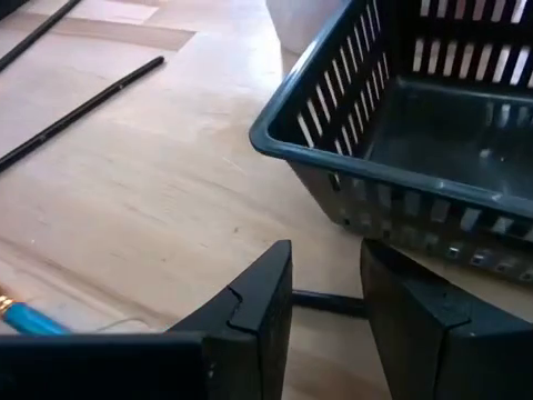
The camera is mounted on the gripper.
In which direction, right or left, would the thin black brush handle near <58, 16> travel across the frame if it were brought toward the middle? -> Right.
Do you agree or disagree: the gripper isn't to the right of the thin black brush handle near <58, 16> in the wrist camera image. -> Disagree.
